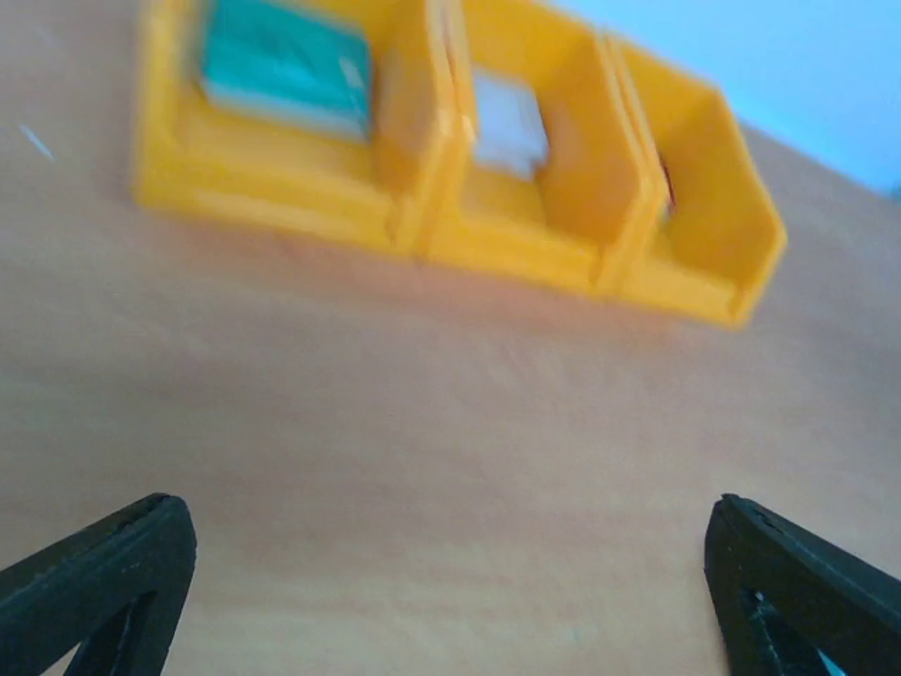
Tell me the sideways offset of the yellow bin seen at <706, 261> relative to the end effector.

7.0 inches right

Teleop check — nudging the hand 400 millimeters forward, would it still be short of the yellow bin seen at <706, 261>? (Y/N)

N

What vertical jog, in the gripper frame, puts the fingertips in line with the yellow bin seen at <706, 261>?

2.0 inches down

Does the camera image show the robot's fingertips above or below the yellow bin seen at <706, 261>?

below

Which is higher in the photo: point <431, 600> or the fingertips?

the fingertips

